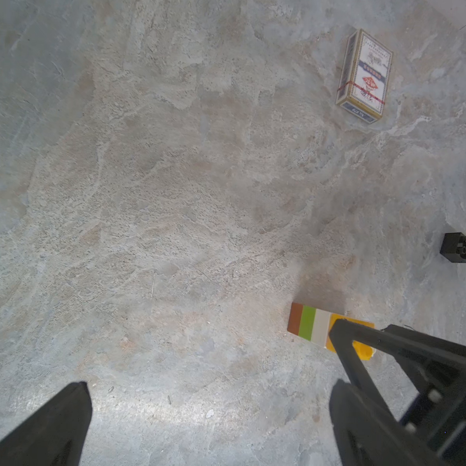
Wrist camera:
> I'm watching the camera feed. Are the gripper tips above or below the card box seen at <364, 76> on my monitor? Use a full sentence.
In the camera image, the gripper tips are below the card box seen at <364, 76>.
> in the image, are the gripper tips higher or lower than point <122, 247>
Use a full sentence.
The gripper tips are lower in the image.
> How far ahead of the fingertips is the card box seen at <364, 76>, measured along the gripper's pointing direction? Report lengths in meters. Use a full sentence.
For the fingertips to be even with the card box seen at <364, 76>, the arm must advance 0.295 meters.
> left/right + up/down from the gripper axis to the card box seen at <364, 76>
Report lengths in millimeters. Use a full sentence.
The in-plane displacement from the gripper axis to the card box seen at <364, 76> amounts to 183 millimeters to the right and 115 millimeters up.
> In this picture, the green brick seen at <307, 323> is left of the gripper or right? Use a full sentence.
With respect to the fingers, the green brick seen at <307, 323> is located on the right.
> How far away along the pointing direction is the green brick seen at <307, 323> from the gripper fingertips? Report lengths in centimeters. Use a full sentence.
Moving straight along its axis, the tool tip reaches the level of the green brick seen at <307, 323> after 14.0 centimeters.
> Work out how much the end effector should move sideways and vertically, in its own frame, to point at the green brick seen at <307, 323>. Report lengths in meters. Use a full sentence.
To center the green brick seen at <307, 323> on the tool axis, the gripper moves 0.099 meters to the right and 0.098 meters down.
